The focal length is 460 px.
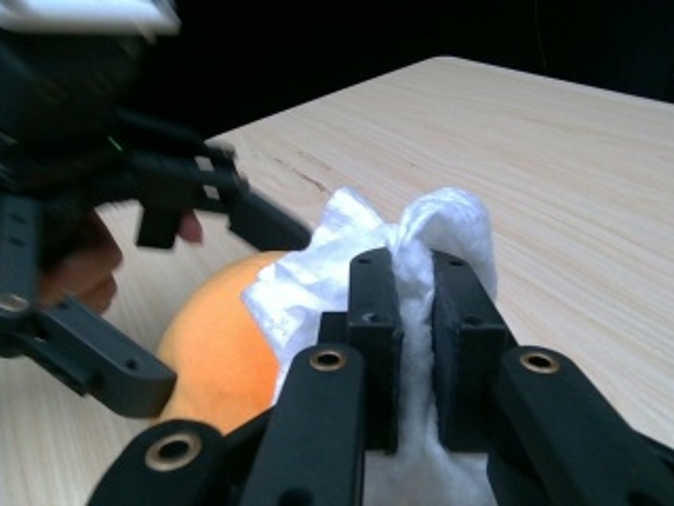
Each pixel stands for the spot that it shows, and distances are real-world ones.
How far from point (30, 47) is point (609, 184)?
14.43 inches

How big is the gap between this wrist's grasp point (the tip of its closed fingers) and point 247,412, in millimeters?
55

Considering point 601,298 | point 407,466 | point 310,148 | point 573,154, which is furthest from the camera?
point 310,148

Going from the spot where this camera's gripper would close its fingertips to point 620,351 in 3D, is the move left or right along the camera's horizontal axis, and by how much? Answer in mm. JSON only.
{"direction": "right", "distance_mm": 131}

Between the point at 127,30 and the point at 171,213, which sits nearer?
the point at 127,30

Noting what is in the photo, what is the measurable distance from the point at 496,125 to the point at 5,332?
43.9 cm

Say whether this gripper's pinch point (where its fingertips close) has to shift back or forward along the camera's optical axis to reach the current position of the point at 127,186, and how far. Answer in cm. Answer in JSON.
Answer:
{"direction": "forward", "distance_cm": 7.8}

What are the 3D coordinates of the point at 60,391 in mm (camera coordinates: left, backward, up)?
(156, -265, -78)

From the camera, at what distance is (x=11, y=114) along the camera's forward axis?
153 mm

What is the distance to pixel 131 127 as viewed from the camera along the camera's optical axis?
0.197 meters

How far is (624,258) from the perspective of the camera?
279 mm

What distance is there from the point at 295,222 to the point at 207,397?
9.5 centimetres

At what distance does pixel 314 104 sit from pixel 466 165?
0.247 meters

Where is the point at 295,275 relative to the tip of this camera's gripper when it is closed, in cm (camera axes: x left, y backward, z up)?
(2.5, -0.5, 0.1)

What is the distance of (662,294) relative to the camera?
0.253 m

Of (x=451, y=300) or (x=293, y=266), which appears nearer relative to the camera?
(x=451, y=300)

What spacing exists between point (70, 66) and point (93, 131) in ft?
0.106

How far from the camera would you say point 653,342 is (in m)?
0.228

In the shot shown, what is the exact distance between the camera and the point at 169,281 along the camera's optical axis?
1.090 ft

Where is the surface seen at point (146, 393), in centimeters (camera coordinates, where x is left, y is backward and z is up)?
(5.3, -13.0, -3.9)

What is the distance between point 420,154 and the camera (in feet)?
1.400

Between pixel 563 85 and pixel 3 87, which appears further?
pixel 563 85

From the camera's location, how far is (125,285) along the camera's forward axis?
335 mm

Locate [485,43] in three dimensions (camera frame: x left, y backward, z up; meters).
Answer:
(-0.412, -1.243, 0.581)

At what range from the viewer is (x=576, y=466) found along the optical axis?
0.047m

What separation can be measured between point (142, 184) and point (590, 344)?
9.06 inches

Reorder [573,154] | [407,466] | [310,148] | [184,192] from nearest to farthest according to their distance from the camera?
[407,466]
[184,192]
[573,154]
[310,148]
